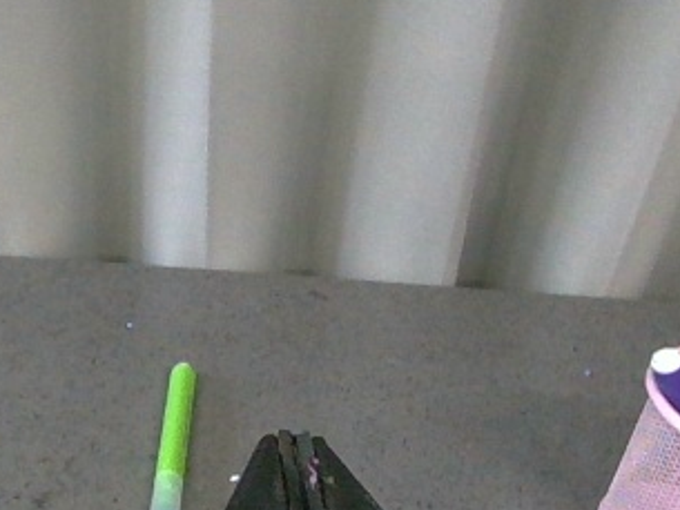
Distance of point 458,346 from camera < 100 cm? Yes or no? Yes
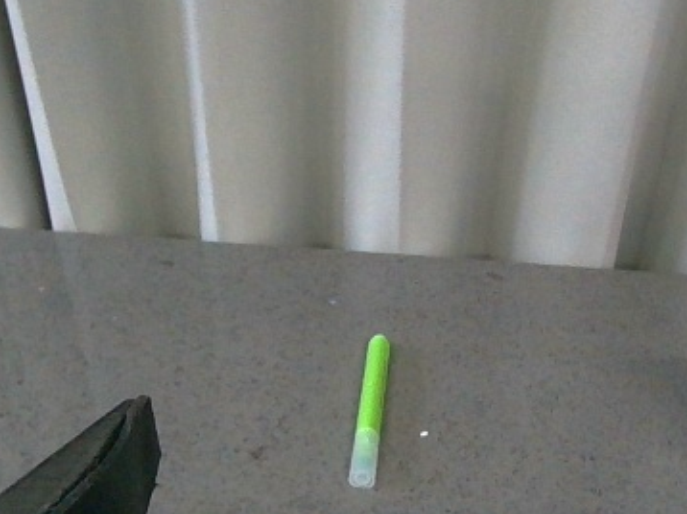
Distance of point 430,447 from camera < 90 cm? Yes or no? Yes
